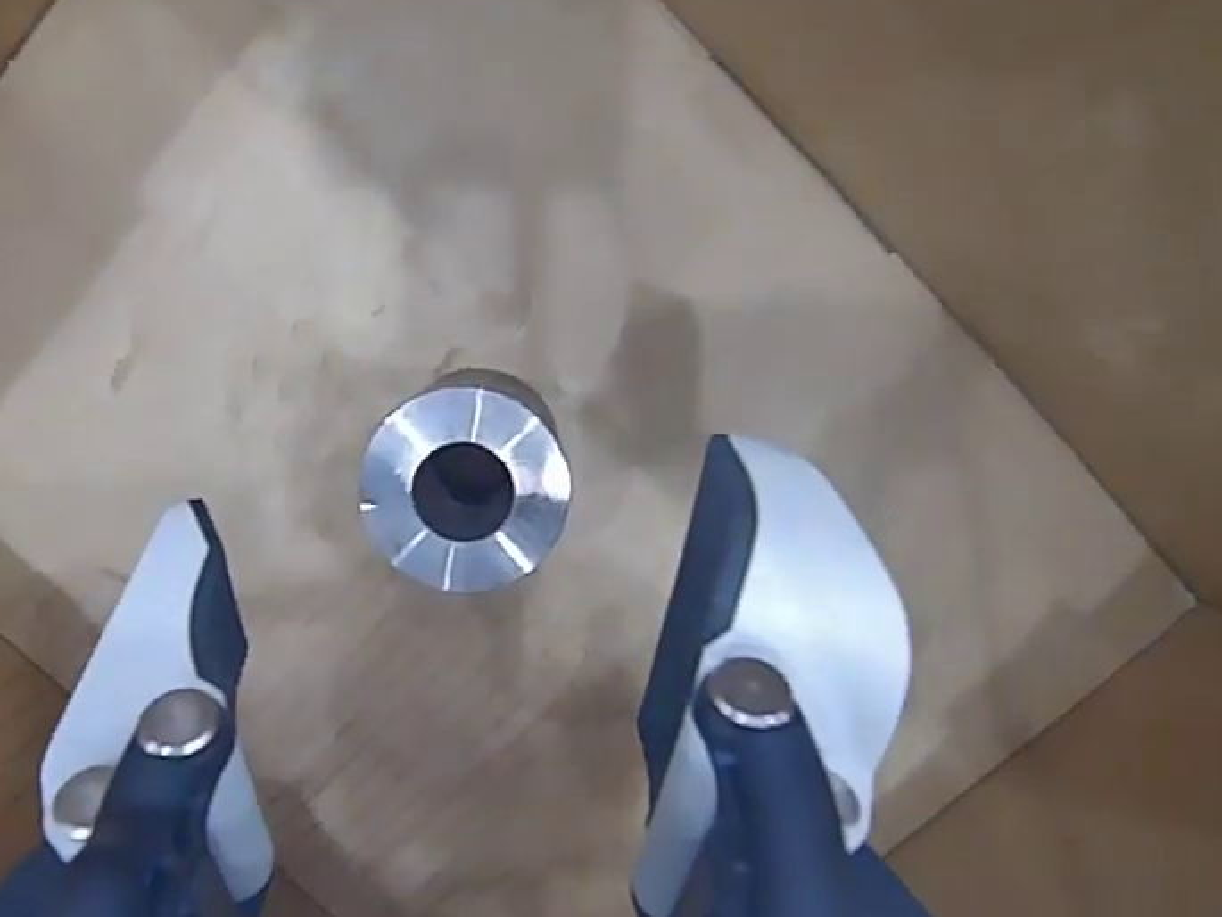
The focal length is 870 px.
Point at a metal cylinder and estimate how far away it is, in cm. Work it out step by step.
Pixel: (462, 491)
Edges: (425, 389), (502, 585)
Span in pixels = √((502 − 425)² + (585 − 389)²) = 211 px
Real span ≈ 3.9 cm
Distance from the camera = focal length × real span / span in pixels = 870 × 3.9 / 211 = 16.1 cm
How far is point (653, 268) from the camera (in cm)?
19.5
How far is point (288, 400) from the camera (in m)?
0.206
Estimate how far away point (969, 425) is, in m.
0.199
